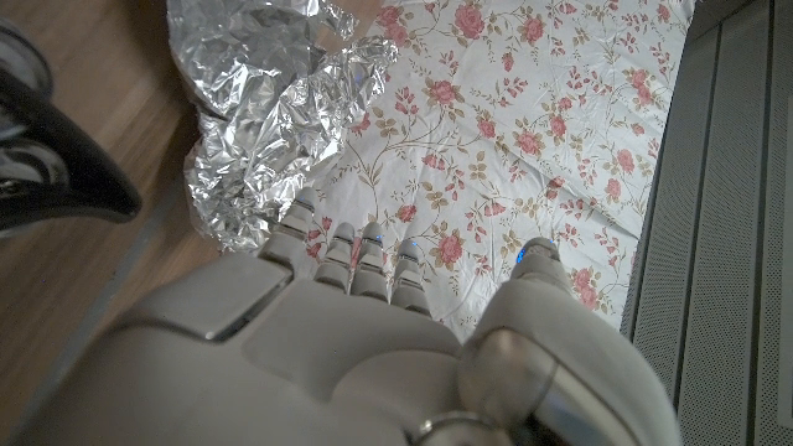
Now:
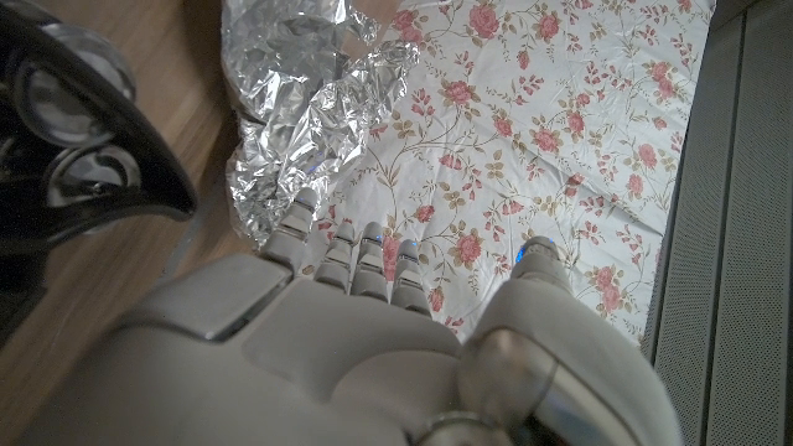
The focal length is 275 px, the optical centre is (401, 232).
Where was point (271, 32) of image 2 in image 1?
[235, 22]
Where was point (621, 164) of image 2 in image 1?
[600, 168]
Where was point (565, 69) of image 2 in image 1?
[548, 73]
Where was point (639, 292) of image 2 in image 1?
[615, 294]
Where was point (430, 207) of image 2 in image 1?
[412, 207]
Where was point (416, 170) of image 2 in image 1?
[399, 169]
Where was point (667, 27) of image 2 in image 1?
[646, 36]
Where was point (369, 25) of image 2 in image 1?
[346, 19]
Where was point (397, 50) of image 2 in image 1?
[374, 46]
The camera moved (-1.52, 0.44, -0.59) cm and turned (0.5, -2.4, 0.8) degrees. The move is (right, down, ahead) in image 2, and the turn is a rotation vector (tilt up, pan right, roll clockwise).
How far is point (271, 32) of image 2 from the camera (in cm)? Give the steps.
Match in image 1: (235, 22)
Lens distortion: small, but non-square pixels can throw off triangulation
Estimated depth ≈ 22.0 cm
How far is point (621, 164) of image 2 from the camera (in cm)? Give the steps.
Match in image 1: (600, 168)
Lens distortion: small
With the camera's turn undone = (600, 168) rotated by (-0.5, 2.4, -0.8) degrees = (617, 166)
Disparity in x = 617 - 621 = -4 px, too small to triangulate
Estimated depth ≈ 71.9 cm
